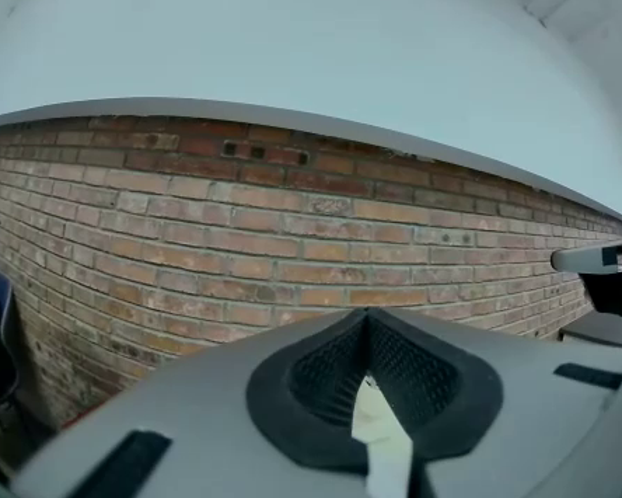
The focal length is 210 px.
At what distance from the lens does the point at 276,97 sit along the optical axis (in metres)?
0.377

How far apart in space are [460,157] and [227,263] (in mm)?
683

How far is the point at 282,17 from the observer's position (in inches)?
14.04

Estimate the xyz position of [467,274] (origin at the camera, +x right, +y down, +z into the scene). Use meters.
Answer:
(0.494, 0.102, 0.571)

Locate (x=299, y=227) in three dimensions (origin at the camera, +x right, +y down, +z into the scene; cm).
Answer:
(-3.1, -5.2, 54.2)

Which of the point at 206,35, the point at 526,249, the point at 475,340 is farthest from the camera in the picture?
the point at 526,249

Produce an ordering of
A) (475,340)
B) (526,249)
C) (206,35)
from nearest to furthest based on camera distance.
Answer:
1. (475,340)
2. (206,35)
3. (526,249)

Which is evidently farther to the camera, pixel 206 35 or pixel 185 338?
pixel 185 338

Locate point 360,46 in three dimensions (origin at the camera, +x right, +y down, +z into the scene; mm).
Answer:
(99, -499, 371)

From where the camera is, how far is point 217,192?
1.739 ft

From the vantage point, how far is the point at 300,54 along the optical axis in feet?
1.211

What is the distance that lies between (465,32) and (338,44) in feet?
1.778

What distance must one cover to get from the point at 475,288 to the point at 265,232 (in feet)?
2.225

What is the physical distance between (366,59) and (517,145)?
548 millimetres

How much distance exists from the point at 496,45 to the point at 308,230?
1.030 meters

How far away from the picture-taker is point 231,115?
17.20 inches

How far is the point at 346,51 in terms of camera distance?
0.371 meters

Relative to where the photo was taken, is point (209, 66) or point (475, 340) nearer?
point (475, 340)

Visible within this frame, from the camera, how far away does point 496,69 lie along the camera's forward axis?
38.6 centimetres

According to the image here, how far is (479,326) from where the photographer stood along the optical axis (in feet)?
1.922

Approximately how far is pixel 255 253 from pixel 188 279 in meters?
0.191

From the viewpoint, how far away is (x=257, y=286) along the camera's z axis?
54.6 cm

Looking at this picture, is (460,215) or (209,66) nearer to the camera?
(209,66)
